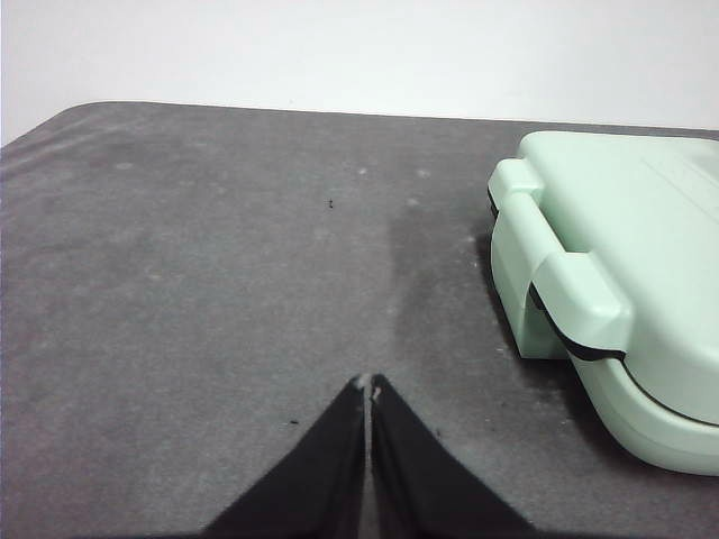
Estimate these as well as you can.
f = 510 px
(1) Need to know if the cooker near column 628, row 304 is further from the camera than the dark grey table near column 202, row 292.
A) Yes B) No
Solution: B)
(2) Depth estimate for pixel column 515, row 420, please.
A) 59mm B) 124mm C) 28mm D) 262mm
Solution: D)
(3) Which one is more in the foreground, pixel column 181, row 253 or pixel column 345, row 65?
A) pixel column 181, row 253 B) pixel column 345, row 65
Solution: A)
(4) In this photo, does pixel column 620, row 517 lie less than 120mm from the point the shot was taken from?
A) No B) Yes
Solution: A)
(5) How far away from the viewer does pixel column 74, row 471 sit?
A) 227mm B) 750mm C) 413mm D) 1363mm
Solution: A)
(6) Give me the depth of pixel column 593, row 492.
A) 230mm B) 112mm
Solution: A)
(7) Please tell me the depth of pixel column 224, row 436 as seen from the camera.
A) 246mm B) 1806mm C) 479mm D) 930mm
Solution: A)
